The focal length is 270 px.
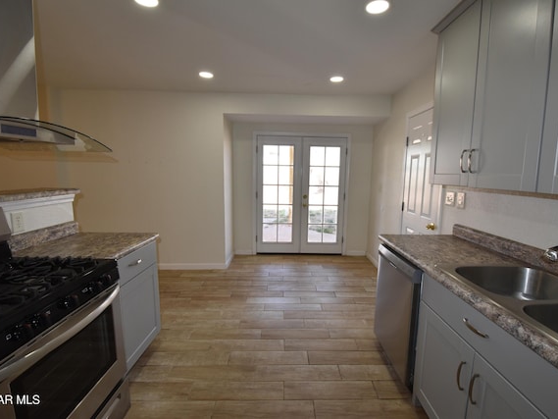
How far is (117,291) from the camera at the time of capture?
5.24 ft

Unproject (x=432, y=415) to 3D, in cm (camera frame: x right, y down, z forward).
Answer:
(84, 112, 143)

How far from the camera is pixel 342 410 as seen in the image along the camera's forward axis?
1.67m

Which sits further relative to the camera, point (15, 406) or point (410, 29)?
point (410, 29)

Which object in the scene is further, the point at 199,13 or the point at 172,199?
the point at 172,199

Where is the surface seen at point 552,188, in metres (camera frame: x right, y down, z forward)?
(1.17, -0.09, 1.12)

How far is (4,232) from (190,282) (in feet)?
7.30

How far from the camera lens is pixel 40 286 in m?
1.19

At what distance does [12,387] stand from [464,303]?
1.81 metres

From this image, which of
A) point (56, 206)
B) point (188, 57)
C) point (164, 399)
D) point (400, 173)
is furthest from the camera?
point (400, 173)

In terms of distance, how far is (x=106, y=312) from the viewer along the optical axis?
152 cm

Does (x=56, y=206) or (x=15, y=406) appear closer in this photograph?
(x=15, y=406)

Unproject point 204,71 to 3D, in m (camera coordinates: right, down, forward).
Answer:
(-0.80, -1.50, 2.92)

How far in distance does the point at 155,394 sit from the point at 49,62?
3.25 metres

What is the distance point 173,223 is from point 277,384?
278 cm

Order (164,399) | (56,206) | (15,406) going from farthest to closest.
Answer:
(56,206) → (164,399) → (15,406)

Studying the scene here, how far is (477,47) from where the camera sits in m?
1.56

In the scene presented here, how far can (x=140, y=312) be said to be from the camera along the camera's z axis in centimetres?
198

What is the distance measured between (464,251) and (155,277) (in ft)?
7.58

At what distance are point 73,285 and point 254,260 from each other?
3.28 m

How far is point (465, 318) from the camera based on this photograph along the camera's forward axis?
118 centimetres

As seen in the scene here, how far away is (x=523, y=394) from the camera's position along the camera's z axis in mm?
881

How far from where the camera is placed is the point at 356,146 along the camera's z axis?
447cm
